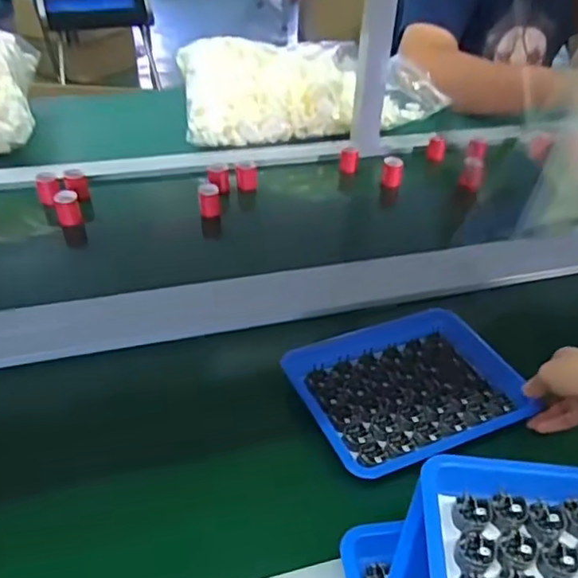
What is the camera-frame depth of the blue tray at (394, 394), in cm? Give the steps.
Edges: (317, 427), (498, 354)
Actual span parallel to the image plane: about 20.1 cm
Span in pixels = sqrt((498 - 317)^2 + (427 - 354)^2) = 195 px
Focal length: about 580 px
Depth = focal length * actual span / span in pixels = 580 * 20.1 / 195 = 59.8 cm
